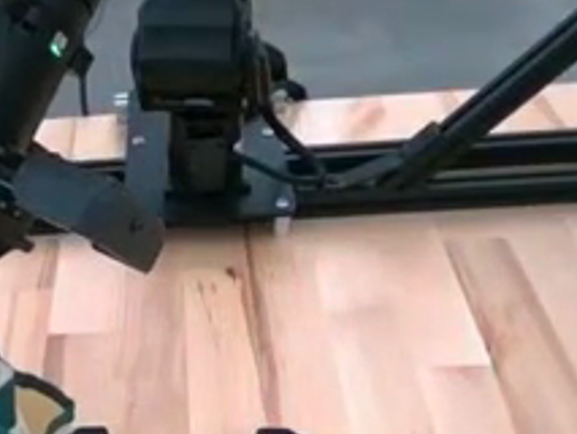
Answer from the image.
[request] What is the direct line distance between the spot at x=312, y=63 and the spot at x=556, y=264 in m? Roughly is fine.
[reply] about 2.29 meters
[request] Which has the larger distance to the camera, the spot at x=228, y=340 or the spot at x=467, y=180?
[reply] the spot at x=467, y=180
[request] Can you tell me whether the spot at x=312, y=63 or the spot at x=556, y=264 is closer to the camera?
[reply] the spot at x=556, y=264
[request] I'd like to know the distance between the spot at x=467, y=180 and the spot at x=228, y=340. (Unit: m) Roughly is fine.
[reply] about 0.24 meters
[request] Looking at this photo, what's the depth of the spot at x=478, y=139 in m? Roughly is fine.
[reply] about 0.67 meters
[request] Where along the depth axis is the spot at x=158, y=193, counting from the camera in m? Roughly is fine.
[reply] about 0.67 meters
